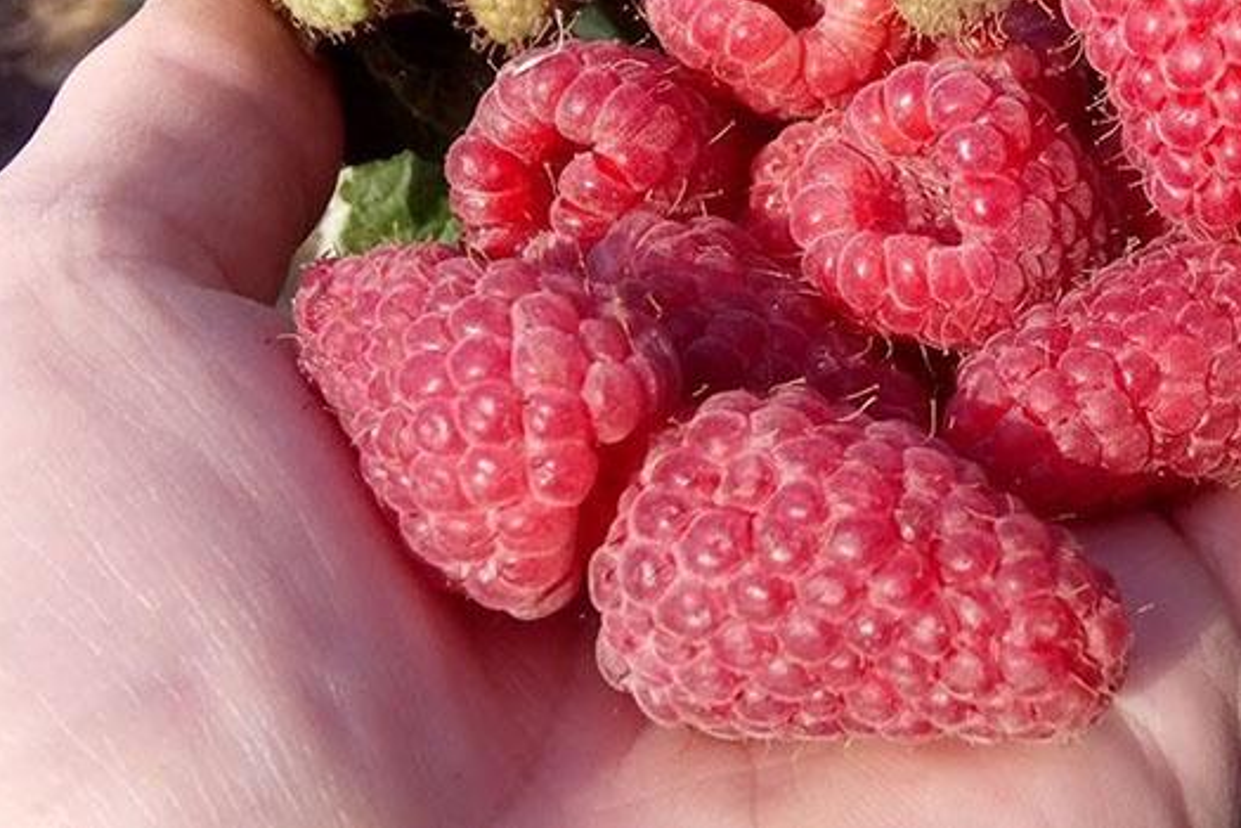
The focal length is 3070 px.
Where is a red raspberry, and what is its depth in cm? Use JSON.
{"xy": [845, 587], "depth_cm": 21.4}
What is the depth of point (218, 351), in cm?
23.5
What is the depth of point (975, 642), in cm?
21.4
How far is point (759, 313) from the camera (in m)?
0.240
